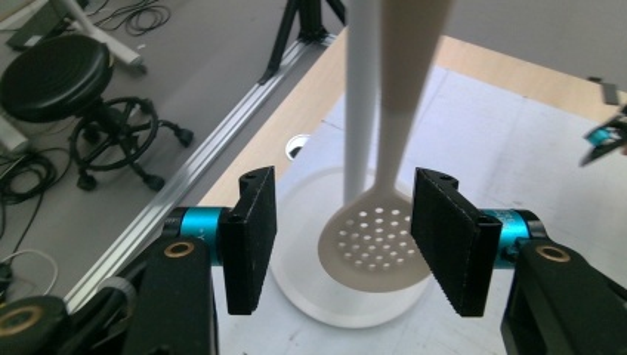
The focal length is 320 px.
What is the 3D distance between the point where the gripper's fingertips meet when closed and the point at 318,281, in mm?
287

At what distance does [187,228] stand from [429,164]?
1.389ft

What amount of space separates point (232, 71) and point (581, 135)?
1311mm

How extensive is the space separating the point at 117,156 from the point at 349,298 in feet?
3.975

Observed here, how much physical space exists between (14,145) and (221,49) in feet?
2.990

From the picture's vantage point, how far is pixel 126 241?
1.100m

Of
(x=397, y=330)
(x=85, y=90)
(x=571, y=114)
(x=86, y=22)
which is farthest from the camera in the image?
(x=86, y=22)

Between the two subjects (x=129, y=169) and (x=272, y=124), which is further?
(x=129, y=169)

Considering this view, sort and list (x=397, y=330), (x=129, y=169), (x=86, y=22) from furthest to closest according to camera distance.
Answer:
1. (x=86, y=22)
2. (x=129, y=169)
3. (x=397, y=330)

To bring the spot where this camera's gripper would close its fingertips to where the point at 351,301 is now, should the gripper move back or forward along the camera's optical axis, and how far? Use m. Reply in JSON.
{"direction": "forward", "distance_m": 0.251}

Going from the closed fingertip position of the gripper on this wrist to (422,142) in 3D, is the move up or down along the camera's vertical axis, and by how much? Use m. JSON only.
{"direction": "up", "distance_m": 0.059}

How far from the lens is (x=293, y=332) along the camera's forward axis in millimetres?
363

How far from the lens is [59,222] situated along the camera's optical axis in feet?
3.783

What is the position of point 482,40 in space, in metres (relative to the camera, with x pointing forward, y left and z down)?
(1.469, -0.779, -0.631)

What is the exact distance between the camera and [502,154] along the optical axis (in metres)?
0.454

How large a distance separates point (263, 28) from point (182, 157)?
30.46 inches

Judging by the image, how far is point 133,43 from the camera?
62.09 inches

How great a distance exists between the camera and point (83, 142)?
1274 mm

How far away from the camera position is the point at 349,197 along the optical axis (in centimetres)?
28.4

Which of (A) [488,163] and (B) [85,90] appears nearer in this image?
(A) [488,163]

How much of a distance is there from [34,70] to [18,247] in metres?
0.643

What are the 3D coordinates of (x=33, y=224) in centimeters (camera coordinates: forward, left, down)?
(115.8, 102.0, 16.9)

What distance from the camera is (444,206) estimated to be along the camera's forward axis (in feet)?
0.286

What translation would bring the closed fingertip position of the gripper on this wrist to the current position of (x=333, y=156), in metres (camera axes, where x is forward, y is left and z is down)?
(0.356, -0.019, -0.039)

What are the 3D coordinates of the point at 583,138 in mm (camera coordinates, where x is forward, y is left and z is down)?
(459, -389, -57)

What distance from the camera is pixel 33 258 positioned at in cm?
109.7

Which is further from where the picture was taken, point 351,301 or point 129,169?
point 129,169
